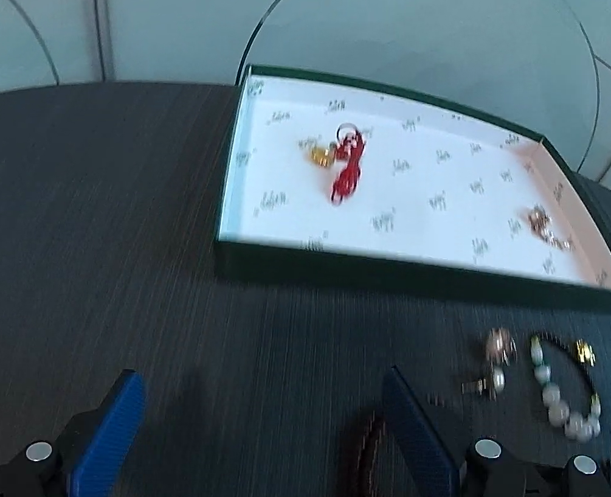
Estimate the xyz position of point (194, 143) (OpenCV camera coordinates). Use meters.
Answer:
(-0.082, -0.081, 0.267)

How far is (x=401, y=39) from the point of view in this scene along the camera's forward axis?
34.1 centimetres

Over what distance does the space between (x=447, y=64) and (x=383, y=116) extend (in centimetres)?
11.8

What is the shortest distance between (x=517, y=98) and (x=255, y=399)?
44.6 centimetres

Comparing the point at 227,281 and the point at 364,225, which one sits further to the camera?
the point at 364,225

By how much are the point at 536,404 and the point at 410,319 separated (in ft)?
0.326

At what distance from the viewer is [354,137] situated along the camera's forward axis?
0.902ft

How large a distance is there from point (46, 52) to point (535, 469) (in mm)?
520

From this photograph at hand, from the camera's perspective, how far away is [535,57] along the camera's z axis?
337 millimetres

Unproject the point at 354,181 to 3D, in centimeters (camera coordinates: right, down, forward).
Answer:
(3.4, -4.6, 25.4)

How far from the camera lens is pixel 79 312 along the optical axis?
16.4 centimetres

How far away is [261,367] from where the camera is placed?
16.6cm

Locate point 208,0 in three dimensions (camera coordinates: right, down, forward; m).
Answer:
(-0.088, -0.251, 0.304)

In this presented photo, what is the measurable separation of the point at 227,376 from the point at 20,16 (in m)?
0.449

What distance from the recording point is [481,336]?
20.1 centimetres

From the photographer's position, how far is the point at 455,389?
17.6cm

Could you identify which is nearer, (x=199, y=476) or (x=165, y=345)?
(x=199, y=476)

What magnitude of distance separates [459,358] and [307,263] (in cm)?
10.1

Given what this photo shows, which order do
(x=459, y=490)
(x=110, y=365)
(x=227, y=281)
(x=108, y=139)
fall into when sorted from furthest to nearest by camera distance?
1. (x=108, y=139)
2. (x=227, y=281)
3. (x=110, y=365)
4. (x=459, y=490)

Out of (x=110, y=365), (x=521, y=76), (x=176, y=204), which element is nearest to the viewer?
(x=110, y=365)

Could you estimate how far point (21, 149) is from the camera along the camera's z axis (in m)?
0.237

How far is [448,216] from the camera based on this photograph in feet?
0.869

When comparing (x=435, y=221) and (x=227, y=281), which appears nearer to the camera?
(x=227, y=281)
